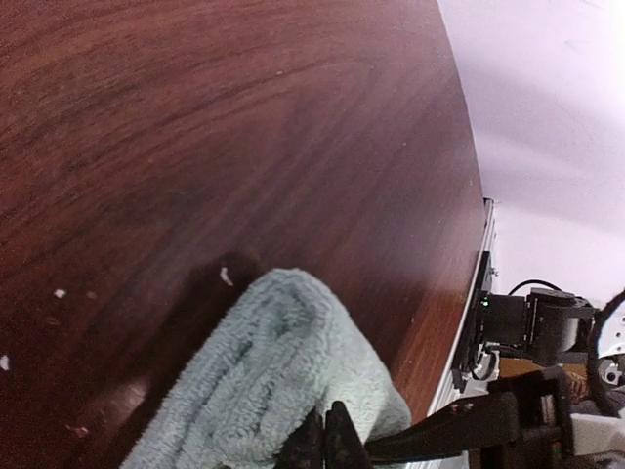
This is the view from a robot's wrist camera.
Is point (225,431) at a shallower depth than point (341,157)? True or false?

true

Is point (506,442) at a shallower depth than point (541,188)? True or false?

true

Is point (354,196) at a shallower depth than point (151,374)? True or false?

false

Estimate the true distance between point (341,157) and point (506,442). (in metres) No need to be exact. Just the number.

0.14

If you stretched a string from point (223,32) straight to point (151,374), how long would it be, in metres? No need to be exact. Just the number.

0.11

